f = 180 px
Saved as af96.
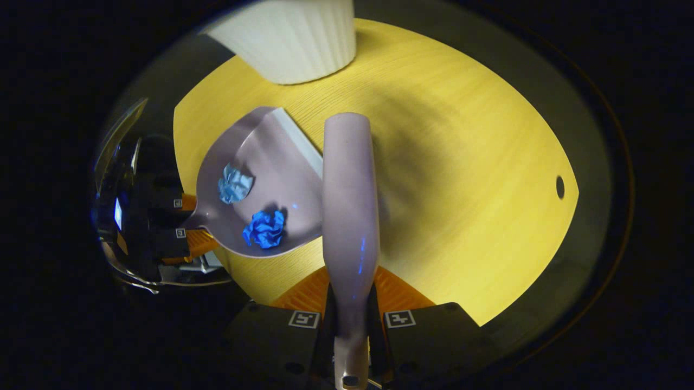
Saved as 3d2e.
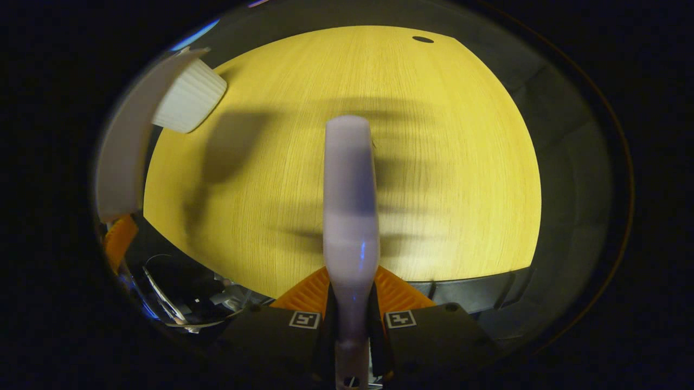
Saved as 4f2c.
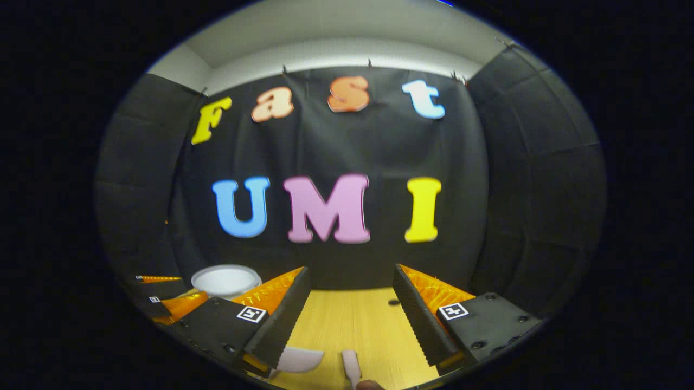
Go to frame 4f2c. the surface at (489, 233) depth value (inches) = 16.6
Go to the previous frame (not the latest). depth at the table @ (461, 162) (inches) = 6.5
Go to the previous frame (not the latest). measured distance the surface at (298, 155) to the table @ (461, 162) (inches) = 7.7
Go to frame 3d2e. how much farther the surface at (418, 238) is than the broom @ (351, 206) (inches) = 2.8
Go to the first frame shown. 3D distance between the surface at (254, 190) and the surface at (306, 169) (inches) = 3.4
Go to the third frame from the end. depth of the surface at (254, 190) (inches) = 8.7
